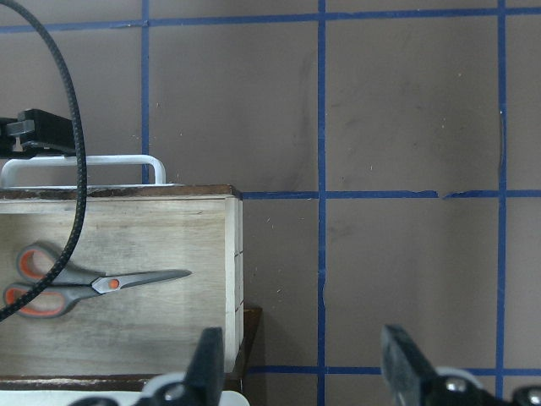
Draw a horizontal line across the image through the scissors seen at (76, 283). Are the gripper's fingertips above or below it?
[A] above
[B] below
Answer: B
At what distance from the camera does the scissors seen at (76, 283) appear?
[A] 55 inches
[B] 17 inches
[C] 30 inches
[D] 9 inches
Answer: B
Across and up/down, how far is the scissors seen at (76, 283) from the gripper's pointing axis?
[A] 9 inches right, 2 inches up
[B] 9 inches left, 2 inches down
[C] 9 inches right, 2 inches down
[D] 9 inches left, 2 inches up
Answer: B
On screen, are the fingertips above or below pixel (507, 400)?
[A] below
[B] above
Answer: B
